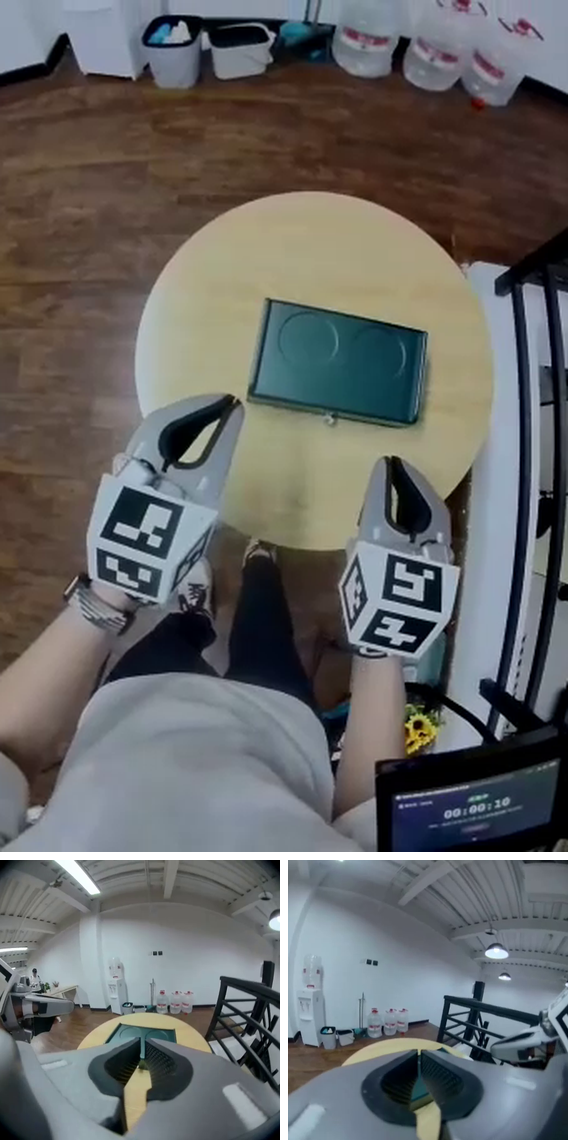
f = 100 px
The distance between the lens and the point at <415, 1001> is 224 cm.
Measured from the camera, the point at <389, 946> is 157 cm away.
The z-distance from the camera to the point at <336, 994> is 111 cm.
The distance between the lens and the point at <455, 940> is 288 cm.
The distance from the camera to the point at <402, 976> comes out to 188 cm.
